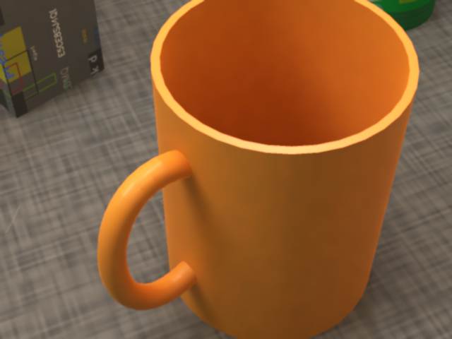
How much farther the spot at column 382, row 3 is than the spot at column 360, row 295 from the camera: 10.9 cm.
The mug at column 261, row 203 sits 24.6 cm from the camera.
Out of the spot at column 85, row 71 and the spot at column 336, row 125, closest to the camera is the spot at column 336, row 125.
